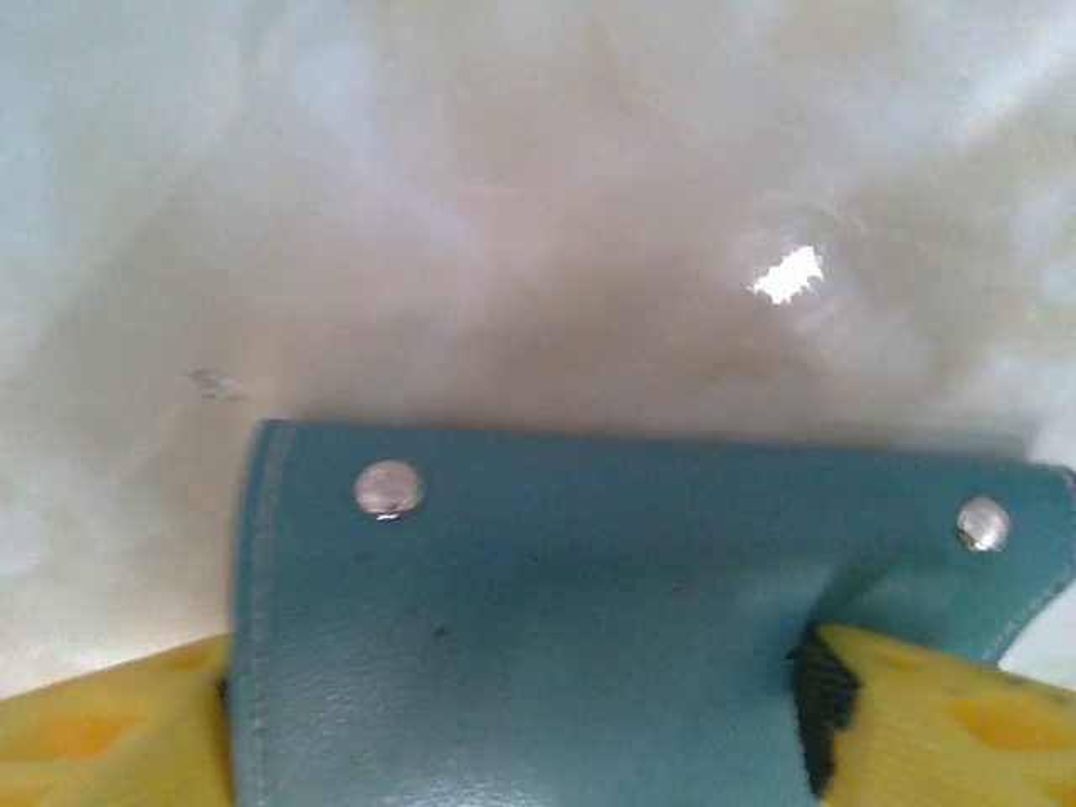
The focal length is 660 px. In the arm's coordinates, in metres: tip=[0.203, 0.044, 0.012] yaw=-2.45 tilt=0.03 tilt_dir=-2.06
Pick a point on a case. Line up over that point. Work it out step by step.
Case: pixel (589, 555)
Spot straight below the gripper: (542, 660)
Error right in the image ≈ 0.006 m
Error up in the image ≈ 0.023 m
Image right, in the arm's axes = (cos(yaw), sin(yaw)) = (cos(-2.45), sin(-2.45)) = (-0.770, -0.638)
Image up, in the arm's axes = (-sin(yaw), cos(yaw)) = (0.638, -0.770)
Move = error right * image right + error up * image up = 0.006 * (-0.770, -0.638) + 0.023 * (0.638, -0.770) = (0.010, -0.022) m
Target = tip + move = (0.203, 0.044) + (0.010, -0.022) = (0.213, 0.022) m
Length of the move = sqrt(0.010^2 + (-0.022)^2) = 0.024 m
Already lined up (within 0.02 m)? 0.024 >= 0.02, so no
